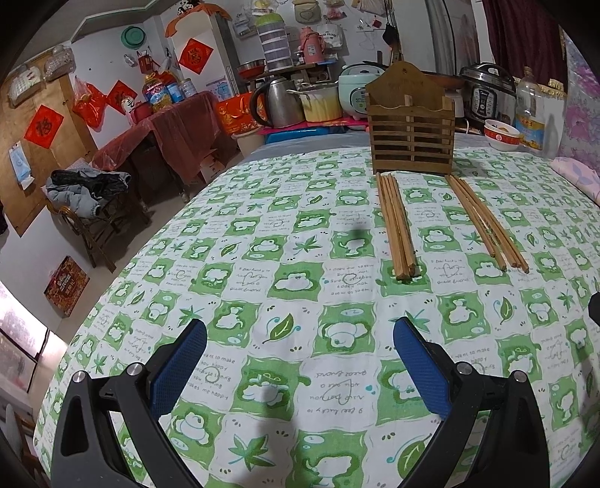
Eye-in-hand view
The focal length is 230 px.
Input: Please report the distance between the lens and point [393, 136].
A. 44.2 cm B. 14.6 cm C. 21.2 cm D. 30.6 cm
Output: D
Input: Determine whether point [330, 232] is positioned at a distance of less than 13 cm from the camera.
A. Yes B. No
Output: B
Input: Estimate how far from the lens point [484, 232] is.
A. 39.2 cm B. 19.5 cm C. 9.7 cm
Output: B
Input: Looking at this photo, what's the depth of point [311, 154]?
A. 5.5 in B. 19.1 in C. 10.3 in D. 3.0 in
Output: B
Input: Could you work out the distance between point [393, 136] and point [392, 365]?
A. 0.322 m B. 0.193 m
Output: A
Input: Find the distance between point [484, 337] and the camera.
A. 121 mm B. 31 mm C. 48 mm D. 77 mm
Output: A
